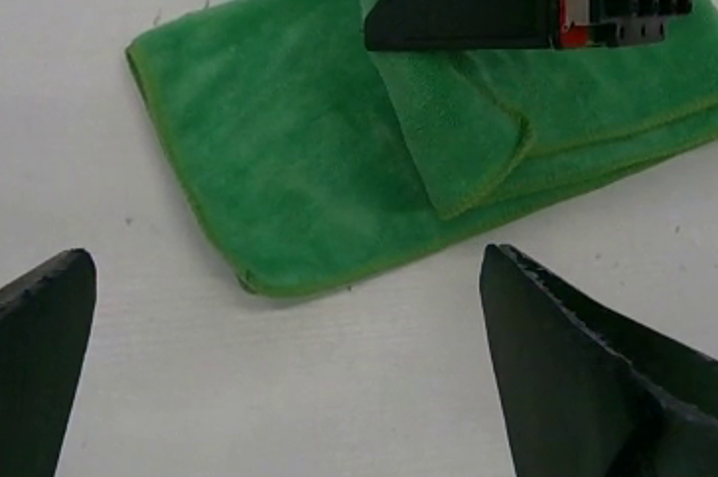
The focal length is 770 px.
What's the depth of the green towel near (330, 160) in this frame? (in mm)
354 millimetres.
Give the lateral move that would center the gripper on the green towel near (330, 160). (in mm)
Right: 8 millimetres.
